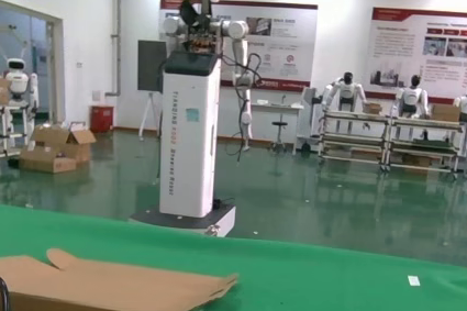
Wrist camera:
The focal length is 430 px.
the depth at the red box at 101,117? 680.4 centimeters.
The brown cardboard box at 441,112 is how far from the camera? 608.2 centimeters.
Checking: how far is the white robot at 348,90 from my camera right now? 624.1 centimeters.
